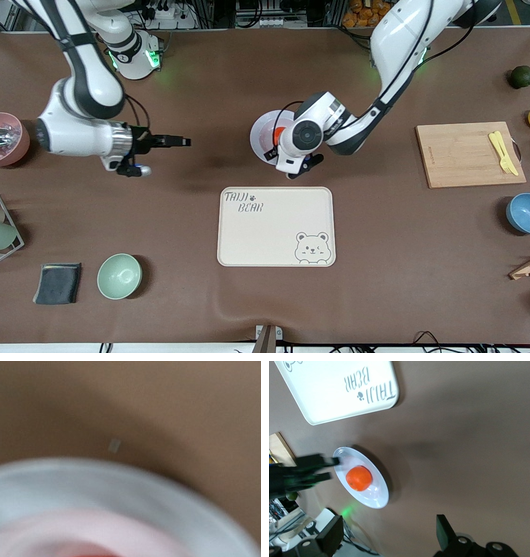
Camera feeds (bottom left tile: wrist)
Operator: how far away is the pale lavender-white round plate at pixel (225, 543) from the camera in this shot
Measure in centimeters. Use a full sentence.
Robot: In this image, the depth of the pale lavender-white round plate at pixel (225, 543) is roughly 19.3 cm.
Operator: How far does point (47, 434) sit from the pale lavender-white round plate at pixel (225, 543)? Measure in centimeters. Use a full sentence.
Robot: The vector from the pale lavender-white round plate at pixel (225, 543) to point (47, 434) has a length of 11.1 cm.
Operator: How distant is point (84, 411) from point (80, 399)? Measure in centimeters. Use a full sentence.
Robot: Going straight from point (80, 399) to point (84, 411) covers 0.7 cm.
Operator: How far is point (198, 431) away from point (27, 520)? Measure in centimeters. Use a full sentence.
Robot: Taking depth into account, point (198, 431) and point (27, 520) are 10.7 cm apart.
